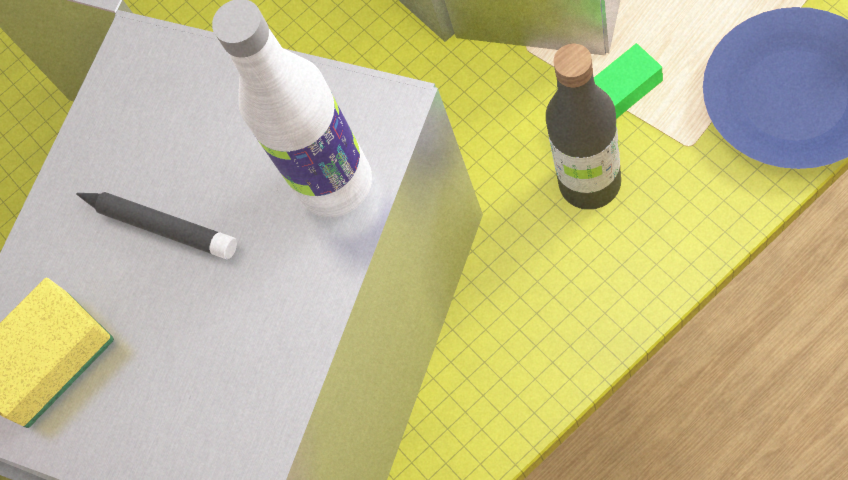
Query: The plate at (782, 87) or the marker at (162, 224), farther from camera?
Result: The plate.
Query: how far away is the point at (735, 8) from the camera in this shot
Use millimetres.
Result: 1212 mm.
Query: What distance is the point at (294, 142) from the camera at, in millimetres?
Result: 810 mm.
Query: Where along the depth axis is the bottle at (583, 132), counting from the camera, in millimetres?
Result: 1026 mm.
